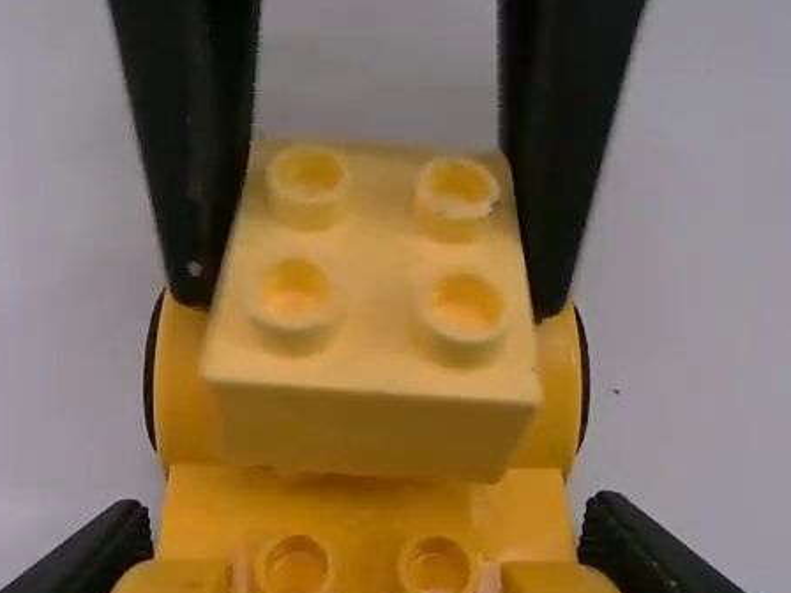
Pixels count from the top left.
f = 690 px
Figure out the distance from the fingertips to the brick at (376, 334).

approx. 0.038 meters

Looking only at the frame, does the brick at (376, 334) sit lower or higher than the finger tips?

higher

